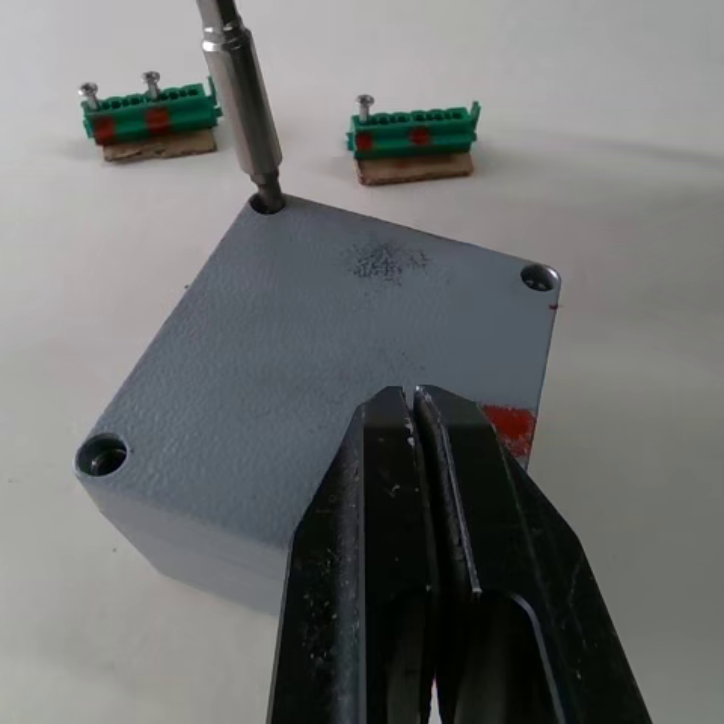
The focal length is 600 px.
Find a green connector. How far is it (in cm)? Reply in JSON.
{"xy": [418, 131], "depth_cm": 21.6}
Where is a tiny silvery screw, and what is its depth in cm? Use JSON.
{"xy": [89, 91], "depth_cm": 20.8}
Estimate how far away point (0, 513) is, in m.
0.150
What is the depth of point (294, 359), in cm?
11.3
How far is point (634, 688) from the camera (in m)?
0.054
